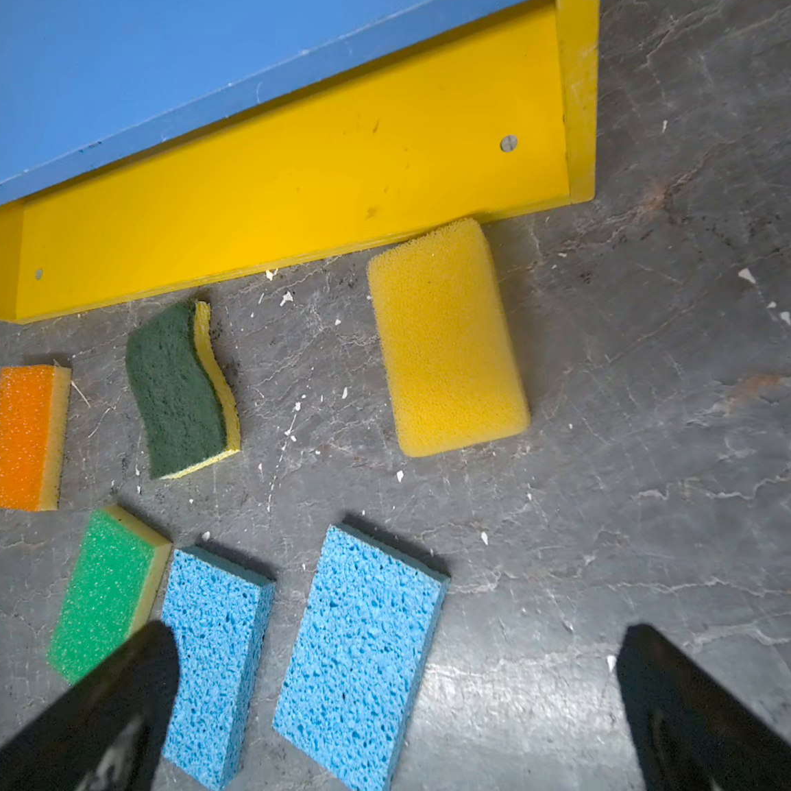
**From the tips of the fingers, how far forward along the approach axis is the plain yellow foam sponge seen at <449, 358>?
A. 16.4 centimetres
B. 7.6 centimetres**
A. 16.4 centimetres

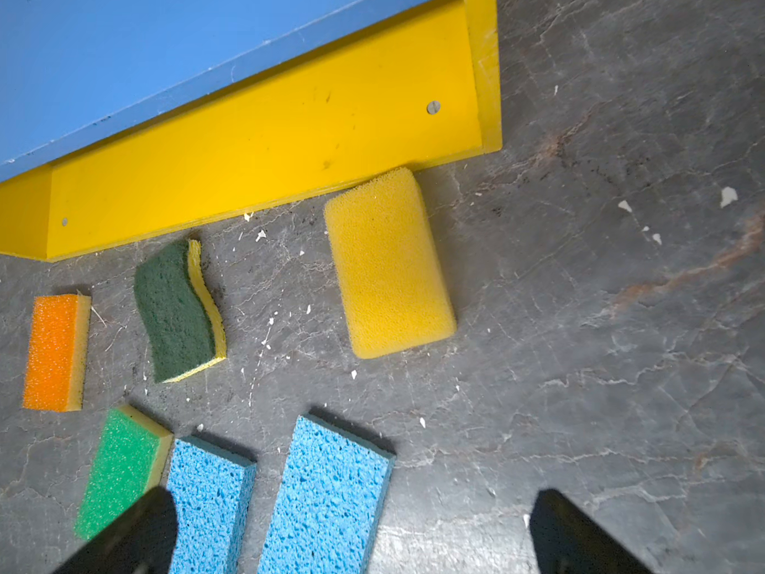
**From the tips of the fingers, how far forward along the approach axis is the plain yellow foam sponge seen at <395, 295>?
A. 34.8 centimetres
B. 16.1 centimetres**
B. 16.1 centimetres

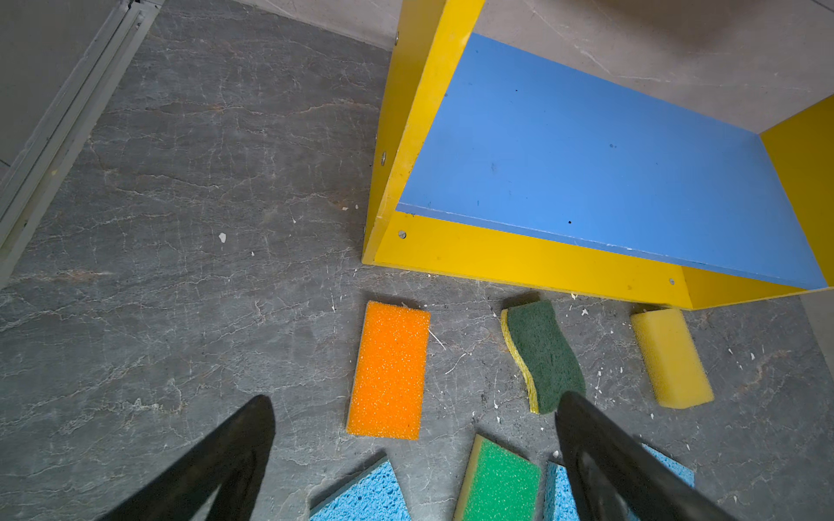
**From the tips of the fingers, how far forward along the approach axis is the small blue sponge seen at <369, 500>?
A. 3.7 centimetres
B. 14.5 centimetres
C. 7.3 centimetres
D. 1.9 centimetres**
C. 7.3 centimetres

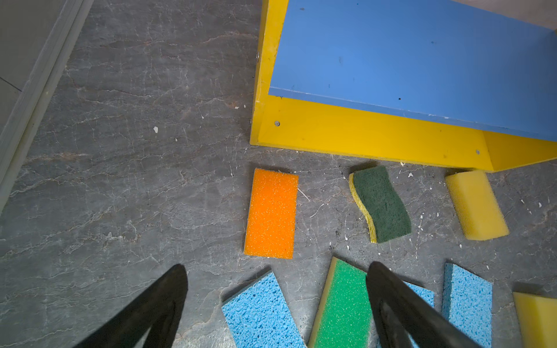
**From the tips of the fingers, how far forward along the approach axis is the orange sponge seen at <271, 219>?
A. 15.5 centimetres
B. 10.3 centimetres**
A. 15.5 centimetres

